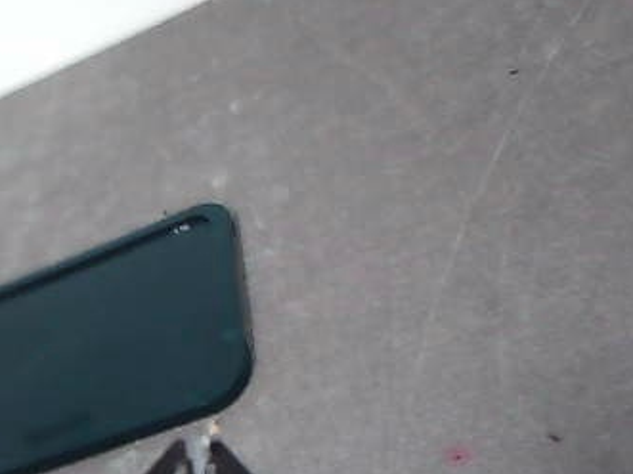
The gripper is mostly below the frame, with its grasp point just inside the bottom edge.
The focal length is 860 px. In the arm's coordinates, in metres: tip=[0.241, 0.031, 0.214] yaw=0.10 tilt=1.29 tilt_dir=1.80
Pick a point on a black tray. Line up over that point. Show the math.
Black tray: pixel (50, 366)
Where the gripper would land: below the image
Gap right in the image: about -0.167 m
Gap up in the image: about 0.267 m
Image right, in the arm's axes = (cos(yaw), sin(yaw)) = (cos(0.10), sin(0.10)) = (0.995, 0.100)
Image up, in the arm's axes = (-sin(yaw), cos(yaw)) = (-0.100, 0.995)
Move = gap right * image right + gap up * image up = -0.167 * (0.995, 0.100) + 0.267 * (-0.100, 0.995) = (-0.193, 0.249) m
Target = tip + move = (0.241, 0.031) + (-0.193, 0.249) = (0.048, 0.280) m
Distance to move = sqrt((-0.193)^2 + 0.249^2) = 0.315 m
Lined up already (within 0.02 m)? 0.315 >= 0.02, so no
